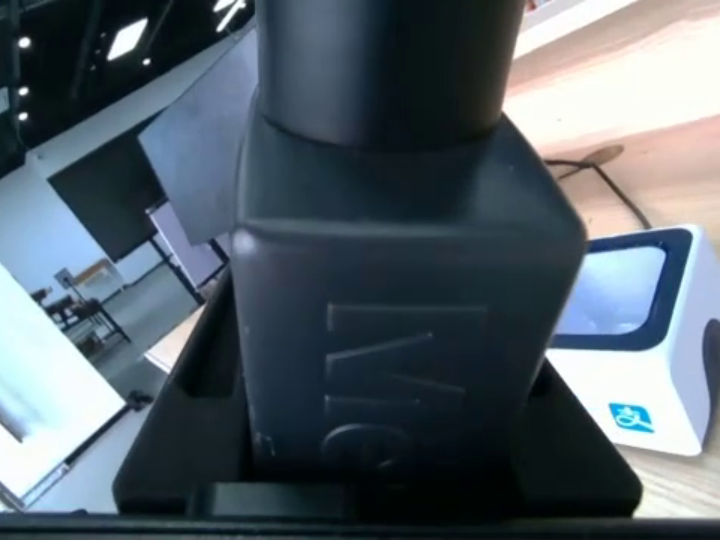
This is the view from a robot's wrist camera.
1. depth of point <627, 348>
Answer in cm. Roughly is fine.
25 cm.
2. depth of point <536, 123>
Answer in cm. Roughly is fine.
68 cm.
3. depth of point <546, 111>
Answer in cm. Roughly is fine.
66 cm.
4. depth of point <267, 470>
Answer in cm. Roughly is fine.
7 cm.
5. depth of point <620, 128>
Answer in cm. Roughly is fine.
61 cm.
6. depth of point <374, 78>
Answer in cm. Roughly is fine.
5 cm.
